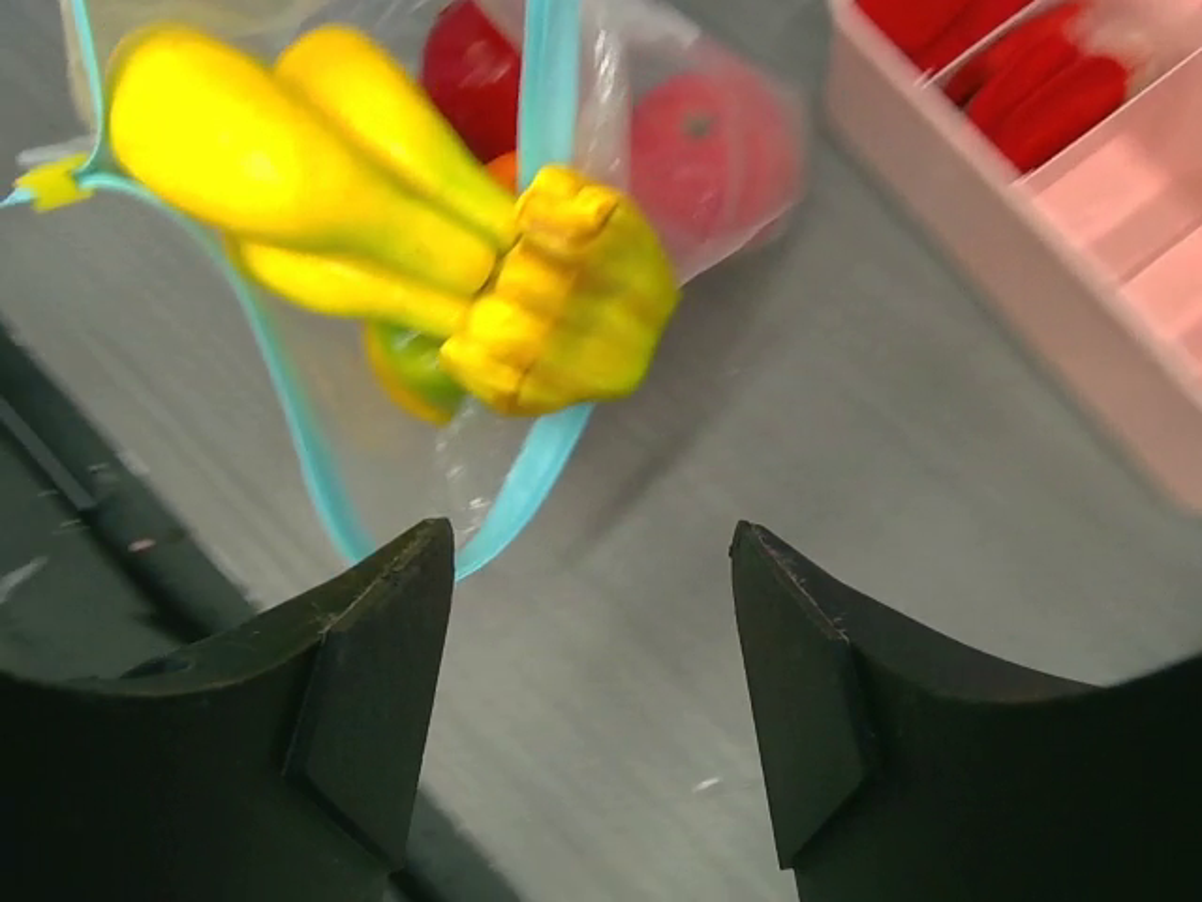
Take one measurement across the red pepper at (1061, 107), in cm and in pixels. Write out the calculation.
True size: about 2.6 cm
Endpoints: (1045, 85), (1082, 135)
Size in pixels = sqrt((1082 - 1045)^2 + (135 - 85)^2) = 62 px
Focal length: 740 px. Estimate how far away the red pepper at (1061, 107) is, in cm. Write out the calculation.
Depth = focal length * true size / size in pixels = 740 * 2.6 / 62 = 31.0 cm
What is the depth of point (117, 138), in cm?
16.4
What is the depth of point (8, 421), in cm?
40.5
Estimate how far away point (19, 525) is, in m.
0.387
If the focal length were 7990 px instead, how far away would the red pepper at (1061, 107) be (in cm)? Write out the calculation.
Depth = focal length * true size / size in pixels = 7990 * 2.6 / 62 = 335.1 cm
